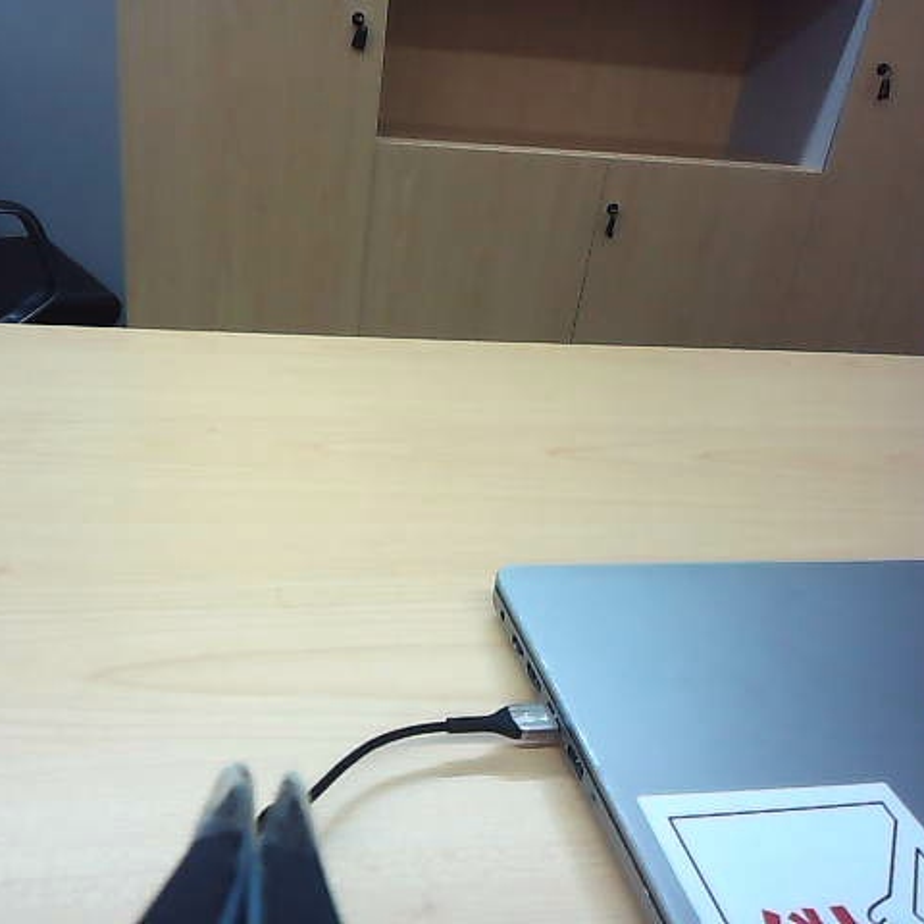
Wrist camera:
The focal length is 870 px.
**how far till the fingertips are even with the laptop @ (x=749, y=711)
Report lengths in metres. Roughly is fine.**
0.18m.

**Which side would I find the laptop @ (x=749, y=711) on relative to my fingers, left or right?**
Right.

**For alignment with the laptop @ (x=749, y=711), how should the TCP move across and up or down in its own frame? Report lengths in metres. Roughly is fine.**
0.16m to the right, then 0.16m down.

